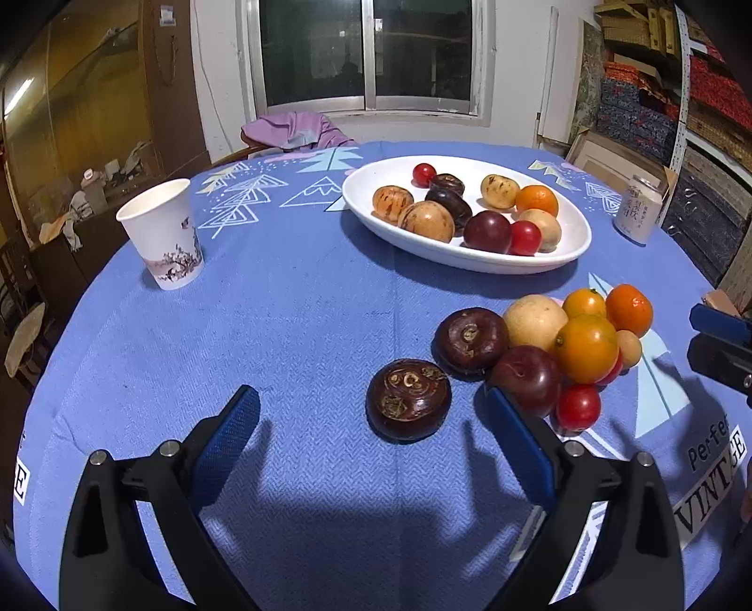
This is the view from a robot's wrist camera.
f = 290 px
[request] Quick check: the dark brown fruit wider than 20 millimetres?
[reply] Yes
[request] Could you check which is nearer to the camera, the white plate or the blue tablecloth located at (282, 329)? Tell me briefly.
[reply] Going with the blue tablecloth.
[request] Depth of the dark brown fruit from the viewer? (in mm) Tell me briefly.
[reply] Estimated at 124 millimetres.
